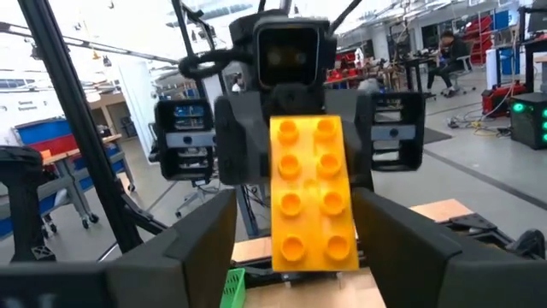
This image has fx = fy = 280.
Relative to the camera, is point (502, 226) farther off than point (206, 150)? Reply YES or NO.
YES

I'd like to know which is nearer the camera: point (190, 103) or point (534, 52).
point (190, 103)

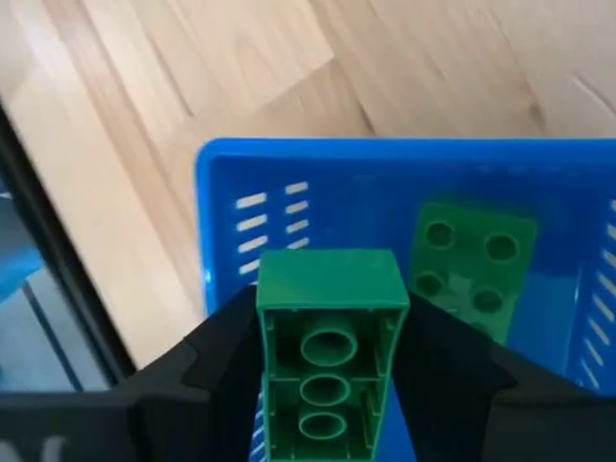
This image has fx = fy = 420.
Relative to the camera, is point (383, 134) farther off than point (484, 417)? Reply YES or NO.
YES

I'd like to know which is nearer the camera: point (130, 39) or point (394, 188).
point (394, 188)

